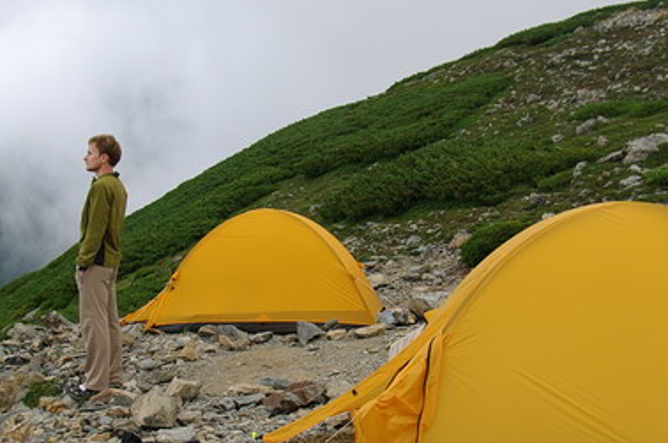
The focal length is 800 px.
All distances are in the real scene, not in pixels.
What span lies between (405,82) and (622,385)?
4539 centimetres

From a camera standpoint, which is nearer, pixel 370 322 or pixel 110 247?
pixel 110 247

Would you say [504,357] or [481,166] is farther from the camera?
[481,166]

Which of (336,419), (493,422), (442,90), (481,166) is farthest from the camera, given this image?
(442,90)

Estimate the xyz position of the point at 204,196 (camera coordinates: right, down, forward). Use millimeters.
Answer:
(-5651, -1038, 34534)

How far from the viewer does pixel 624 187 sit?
1844 cm

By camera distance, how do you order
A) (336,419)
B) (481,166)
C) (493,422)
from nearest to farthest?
1. (493,422)
2. (336,419)
3. (481,166)

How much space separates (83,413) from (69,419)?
0.21 m

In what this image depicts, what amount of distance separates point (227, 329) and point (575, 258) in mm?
7159

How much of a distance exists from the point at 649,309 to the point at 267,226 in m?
7.85

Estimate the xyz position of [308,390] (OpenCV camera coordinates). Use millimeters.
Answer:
(-306, 1970, 9180)

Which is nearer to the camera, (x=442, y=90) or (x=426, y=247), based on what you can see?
(x=426, y=247)

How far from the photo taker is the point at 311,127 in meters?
43.4

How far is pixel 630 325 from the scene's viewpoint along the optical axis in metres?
6.94

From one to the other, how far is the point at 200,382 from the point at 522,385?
5136 millimetres

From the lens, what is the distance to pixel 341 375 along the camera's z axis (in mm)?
10484

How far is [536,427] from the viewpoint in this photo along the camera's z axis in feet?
21.8

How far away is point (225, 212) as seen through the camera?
29332mm

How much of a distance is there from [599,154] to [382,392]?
1610 cm

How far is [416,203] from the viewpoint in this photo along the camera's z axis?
22223 mm

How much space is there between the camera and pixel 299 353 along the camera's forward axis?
11845 mm

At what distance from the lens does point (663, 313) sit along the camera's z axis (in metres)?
6.97

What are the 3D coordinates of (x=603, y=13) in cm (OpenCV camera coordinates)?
(1357, -1048, 4336)
